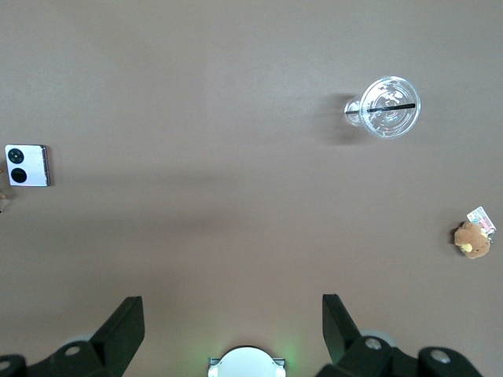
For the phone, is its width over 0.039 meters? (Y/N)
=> Y.
